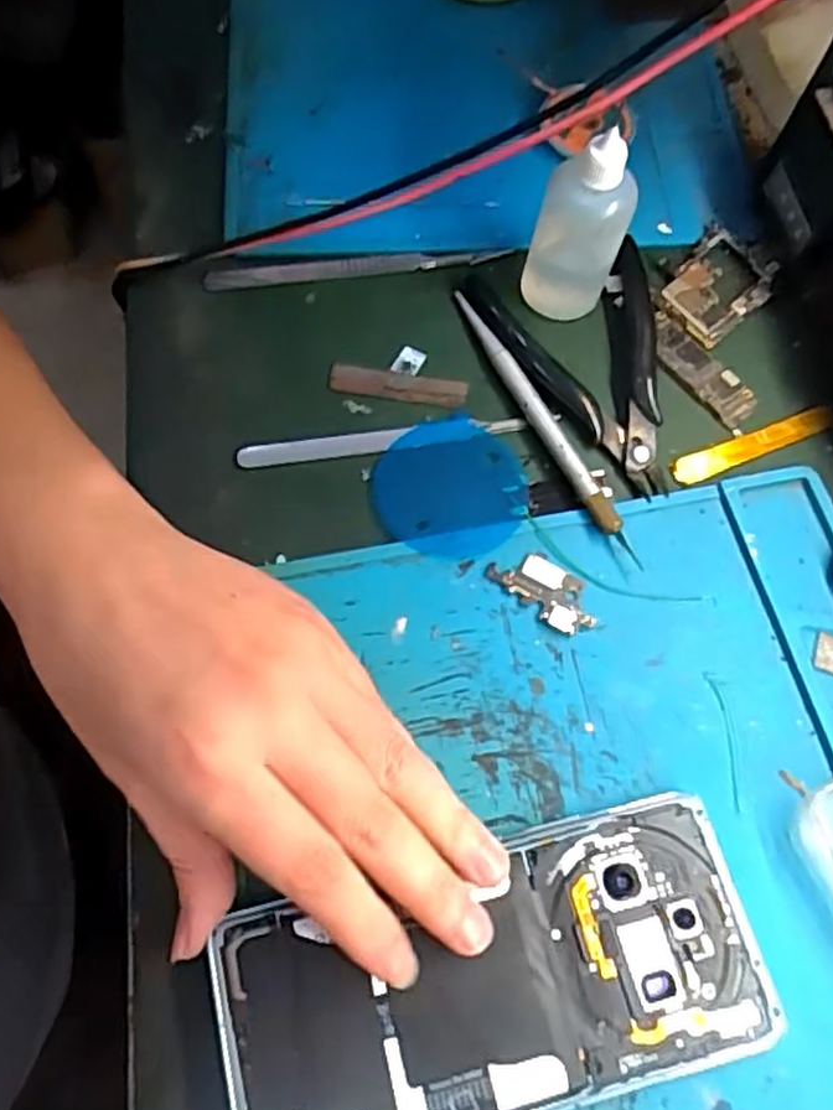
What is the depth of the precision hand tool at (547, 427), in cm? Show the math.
Edge pixels: (457, 289), (619, 535)
Real span across the view ~ 12.0 cm
Apparent span = sqrt((619 - 457)**2 + (535 - 289)**2) = 295 px
Focal length ~ 800 px
Depth = focal length * real span / apparent span = 800 * 12.0 / 295 = 32.5 cm
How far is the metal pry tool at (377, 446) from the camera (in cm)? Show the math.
Edge pixels: (234, 459), (523, 426)
Real span across the view ~ 11.7 cm
Apparent span = sqrt((523 - 234)**2 + (459 - 426)**2) = 291 px
Depth = focal length * real span / apparent span = 800 * 11.7 / 291 = 32.2 cm
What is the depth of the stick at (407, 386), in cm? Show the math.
Edge pixels: (329, 376), (467, 396)
Real span across the view ~ 5.8 cm
Apparent span = sqrt((467 - 329)**2 + (396 - 376)**2) = 139 px
Depth = focal length * real span / apparent span = 800 * 5.8 / 139 = 33.4 cm
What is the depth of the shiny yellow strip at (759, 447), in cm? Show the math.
Edge pixels: (673, 476), (831, 417)
Real span across the view ~ 6.9 cm
Apparent span = sqrt((831 - 673)**2 + (476 - 417)**2) = 169 px
Depth = focal length * real span / apparent span = 800 * 6.9 / 169 = 32.7 cm
